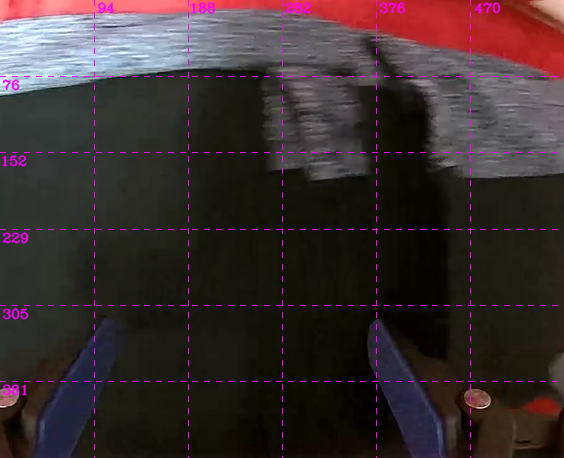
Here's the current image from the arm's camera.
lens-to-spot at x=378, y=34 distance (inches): 6.4
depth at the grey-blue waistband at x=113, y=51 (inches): 5.6
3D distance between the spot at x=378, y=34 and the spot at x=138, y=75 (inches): 4.4
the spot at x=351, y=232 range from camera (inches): 6.2
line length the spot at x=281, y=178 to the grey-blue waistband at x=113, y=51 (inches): 3.6
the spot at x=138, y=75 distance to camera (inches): 5.9
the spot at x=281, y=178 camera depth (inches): 6.1
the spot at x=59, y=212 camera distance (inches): 5.5
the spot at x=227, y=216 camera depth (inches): 6.0
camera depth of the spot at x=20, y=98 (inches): 5.5
